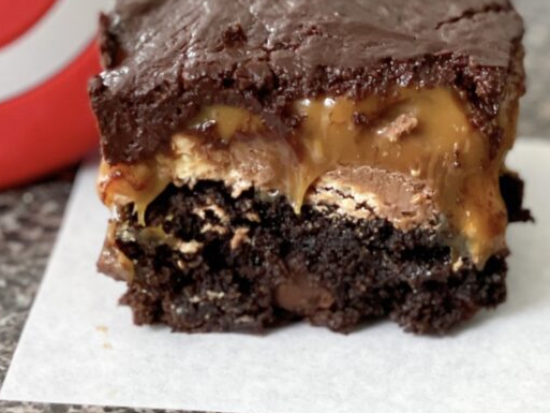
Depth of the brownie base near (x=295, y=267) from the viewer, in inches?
~12.7 in.
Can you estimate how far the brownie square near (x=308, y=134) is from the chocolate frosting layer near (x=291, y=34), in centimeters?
~1.5 cm.
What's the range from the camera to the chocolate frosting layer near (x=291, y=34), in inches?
~12.3 in.
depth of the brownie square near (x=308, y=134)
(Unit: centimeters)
~31.0 cm.
